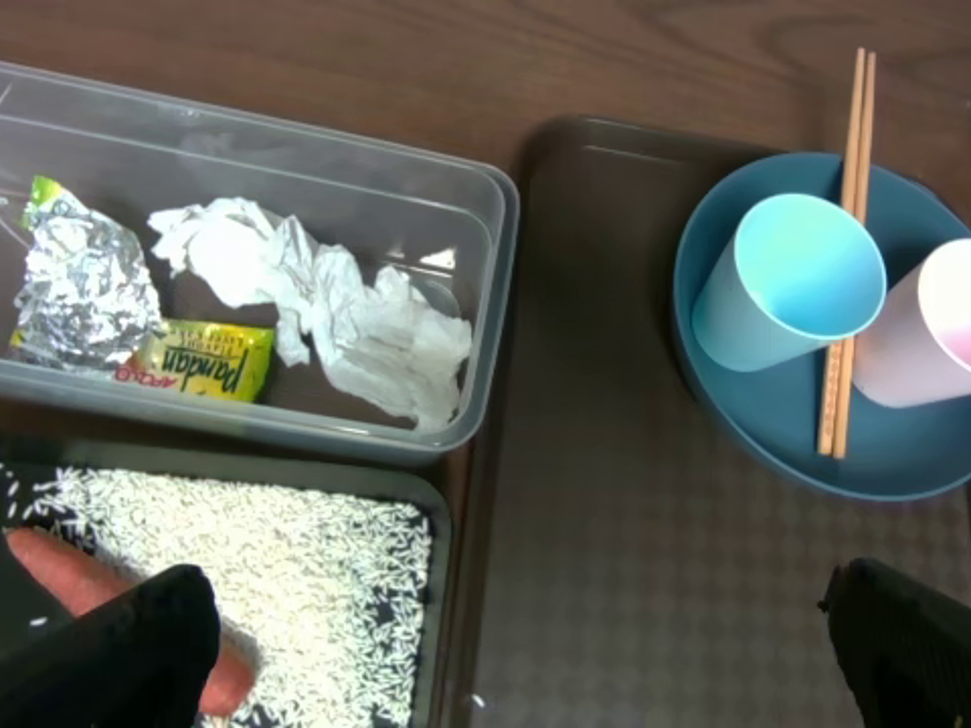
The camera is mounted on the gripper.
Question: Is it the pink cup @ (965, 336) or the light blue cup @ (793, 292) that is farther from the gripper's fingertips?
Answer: The pink cup.

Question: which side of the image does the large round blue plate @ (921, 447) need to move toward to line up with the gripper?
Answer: Left.

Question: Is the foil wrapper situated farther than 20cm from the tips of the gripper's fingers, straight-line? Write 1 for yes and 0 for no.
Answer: 1

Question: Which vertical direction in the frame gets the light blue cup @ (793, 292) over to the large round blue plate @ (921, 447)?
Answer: Down.

